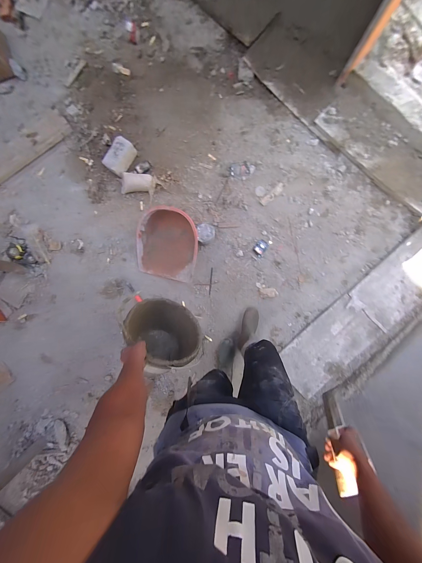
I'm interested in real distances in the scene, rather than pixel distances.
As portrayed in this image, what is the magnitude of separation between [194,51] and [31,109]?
1195 millimetres

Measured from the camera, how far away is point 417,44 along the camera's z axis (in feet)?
4.962

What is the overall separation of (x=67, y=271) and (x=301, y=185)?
1597 mm

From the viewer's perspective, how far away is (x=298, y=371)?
129.4 centimetres

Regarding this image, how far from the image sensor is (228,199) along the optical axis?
1402 mm

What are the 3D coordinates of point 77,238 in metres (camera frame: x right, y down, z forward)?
(-0.871, -0.277, 1.409)

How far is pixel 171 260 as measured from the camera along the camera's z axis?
1.334m

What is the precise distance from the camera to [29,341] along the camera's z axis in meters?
1.388

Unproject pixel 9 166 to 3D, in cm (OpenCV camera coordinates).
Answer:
(-130.9, -75.0, 140.7)

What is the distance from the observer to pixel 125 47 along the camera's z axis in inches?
58.64

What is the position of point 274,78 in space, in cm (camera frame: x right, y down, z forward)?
(40.6, -129.8, 138.5)

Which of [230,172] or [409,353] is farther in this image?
[230,172]

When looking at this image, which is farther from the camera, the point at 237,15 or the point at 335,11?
the point at 237,15

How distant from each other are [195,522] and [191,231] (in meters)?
1.150

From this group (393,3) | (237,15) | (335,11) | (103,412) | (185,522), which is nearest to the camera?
(185,522)

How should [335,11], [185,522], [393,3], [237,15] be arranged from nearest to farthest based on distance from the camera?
[185,522], [393,3], [335,11], [237,15]

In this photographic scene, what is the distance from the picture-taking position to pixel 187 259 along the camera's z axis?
1.304 metres

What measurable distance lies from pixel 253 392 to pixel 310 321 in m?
0.861

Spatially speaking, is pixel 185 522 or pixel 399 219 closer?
pixel 185 522

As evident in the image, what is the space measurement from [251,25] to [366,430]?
7.864ft

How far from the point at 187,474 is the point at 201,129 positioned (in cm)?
169.8

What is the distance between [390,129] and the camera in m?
1.336

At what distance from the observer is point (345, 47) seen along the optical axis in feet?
4.189
